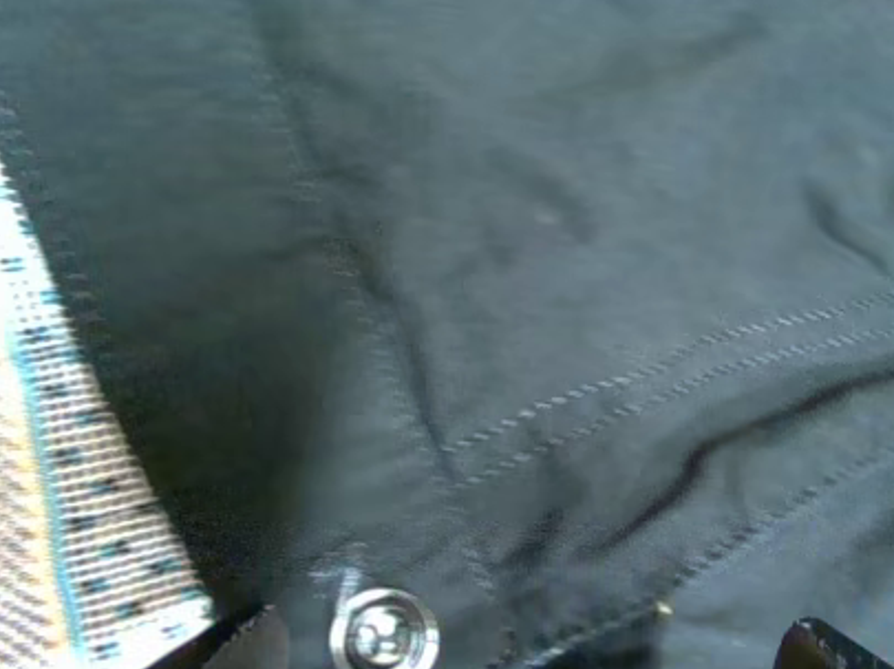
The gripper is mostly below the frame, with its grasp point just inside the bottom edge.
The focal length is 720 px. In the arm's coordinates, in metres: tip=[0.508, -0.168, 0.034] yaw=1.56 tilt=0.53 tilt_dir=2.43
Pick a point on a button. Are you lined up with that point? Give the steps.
Button: at (385, 634)
Spot straight below the gripper: (454, 561)
Offset right in the image ≈ -0.013 m
Offset up in the image ≈ -0.012 m
Image right, in the arm's axes = (cos(yaw), sin(yaw)) = (cos(1.56), sin(1.56)) = (0.011, 1.000)
Image up, in the arm's axes = (-sin(yaw), cos(yaw)) = (-1.000, 0.011)
Move = offset right × image right + offset up × image up = -0.013 × (0.011, 1.000) + (-0.012) × (-1.000, 0.011) = (0.012, -0.013) m
Goal = tip + move = (0.508, -0.168) + (0.012, -0.013) = (0.520, -0.181) m
Length of the move = √(0.012² + (-0.013)²) = 0.018 m
Lined up (within 0.02 m)? 0.018 < 0.02, so yes
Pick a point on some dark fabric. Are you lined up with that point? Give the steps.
Dark fabric: at (619, 301)
Spot straight below the gripper: (454, 561)
Offset right in the image ≈ 0.032 m
Offset up in the image ≈ 0.049 m
Image right, in the arm's axes = (cos(yaw), sin(yaw)) = (cos(1.56), sin(1.56)) = (0.011, 1.000)
Image up, in the arm's axes = (-sin(yaw), cos(yaw)) = (-1.000, 0.011)
Move = offset right × image right + offset up × image up = 0.032 × (0.011, 1.000) + 0.049 × (-1.000, 0.011) = (-0.049, 0.033) m
Goal = tip + move = (0.508, -0.168) + (-0.049, 0.033) = (0.459, -0.135) m
Length of the move = √((-0.049)² + 0.033²) = 0.059 m
Lined up (within 0.02 m)? 0.059 ≥ 0.02, so no
